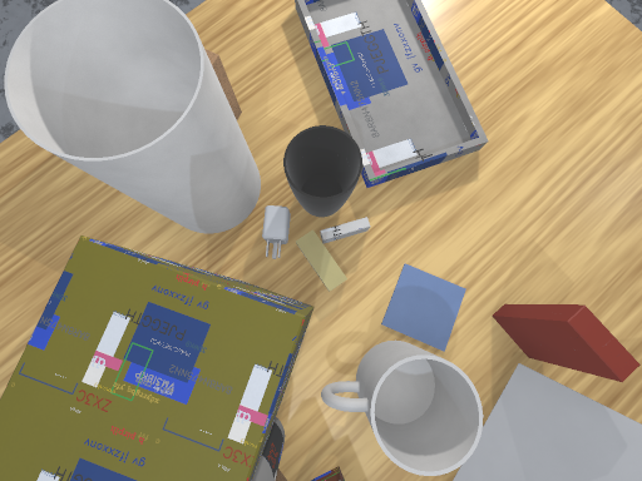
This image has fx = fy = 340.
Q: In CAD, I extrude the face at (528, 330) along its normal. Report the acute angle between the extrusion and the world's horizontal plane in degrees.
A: 0°.
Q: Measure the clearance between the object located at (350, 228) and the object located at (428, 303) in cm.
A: 5.4 cm.
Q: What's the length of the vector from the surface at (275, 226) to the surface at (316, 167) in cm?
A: 8.1 cm.
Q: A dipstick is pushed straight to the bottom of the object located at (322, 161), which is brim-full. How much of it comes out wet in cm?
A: 9.0 cm.
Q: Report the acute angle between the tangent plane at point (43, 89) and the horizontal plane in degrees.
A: 90°.
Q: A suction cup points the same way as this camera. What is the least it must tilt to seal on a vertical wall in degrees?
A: 80°.
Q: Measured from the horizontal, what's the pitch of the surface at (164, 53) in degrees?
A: 90°.
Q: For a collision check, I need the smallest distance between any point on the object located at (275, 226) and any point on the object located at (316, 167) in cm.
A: 1.3 cm.
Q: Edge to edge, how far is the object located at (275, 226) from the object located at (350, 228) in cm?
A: 3.5 cm.
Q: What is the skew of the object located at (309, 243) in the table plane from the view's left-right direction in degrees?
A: 56°.
